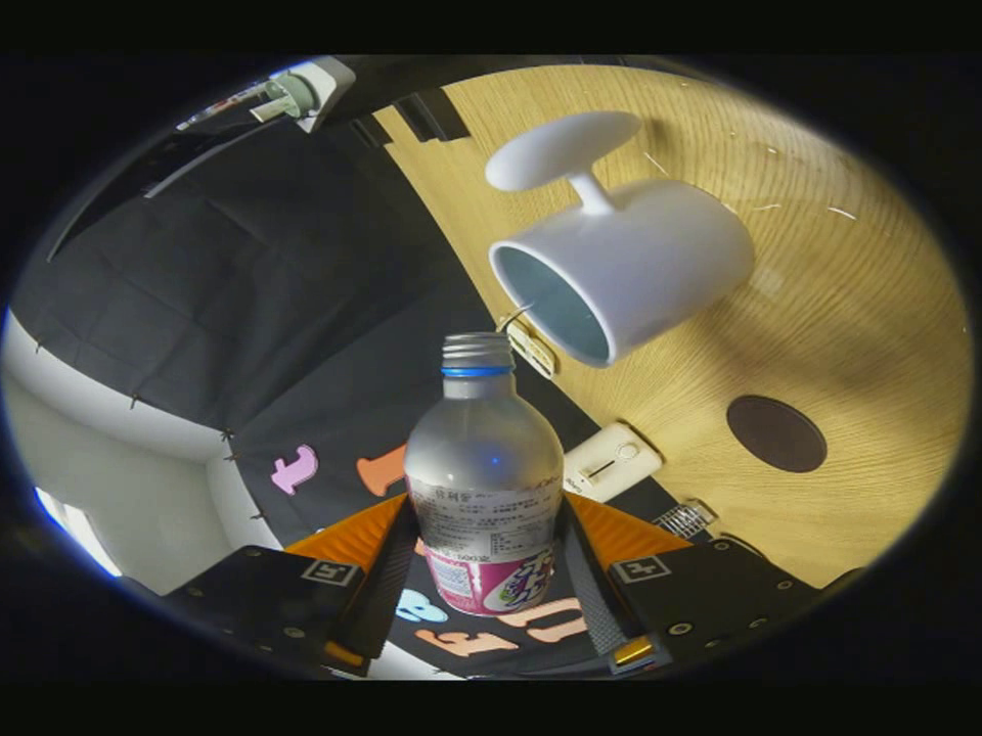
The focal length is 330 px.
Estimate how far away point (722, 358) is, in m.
0.177
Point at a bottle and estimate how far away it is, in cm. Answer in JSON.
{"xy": [483, 456], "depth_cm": 10.5}
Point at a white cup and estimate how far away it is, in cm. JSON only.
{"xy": [637, 257], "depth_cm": 8.8}
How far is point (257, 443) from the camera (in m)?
1.057
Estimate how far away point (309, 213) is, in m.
0.530
